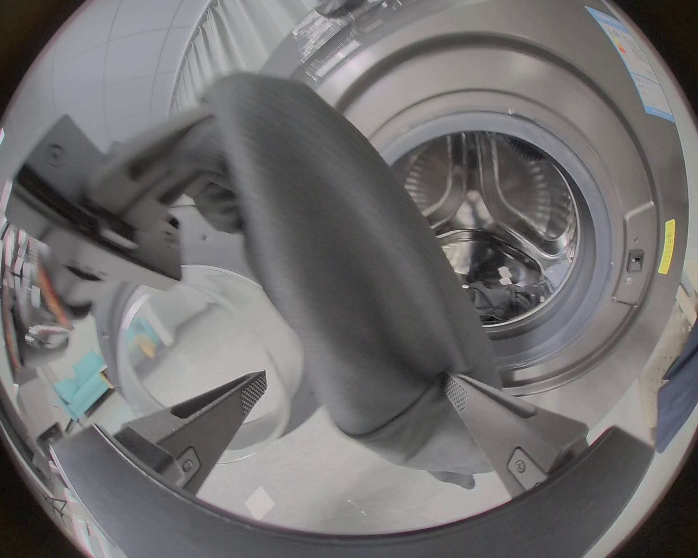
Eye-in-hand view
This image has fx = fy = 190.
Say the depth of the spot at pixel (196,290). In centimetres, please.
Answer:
Around 20.4 cm.
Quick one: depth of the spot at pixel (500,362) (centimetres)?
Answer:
Close to 20.8 cm.
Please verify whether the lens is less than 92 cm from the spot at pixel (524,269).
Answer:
Yes
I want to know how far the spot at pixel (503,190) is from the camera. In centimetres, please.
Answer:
It's roughly 31.5 cm from the lens.
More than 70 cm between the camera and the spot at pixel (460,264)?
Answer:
No
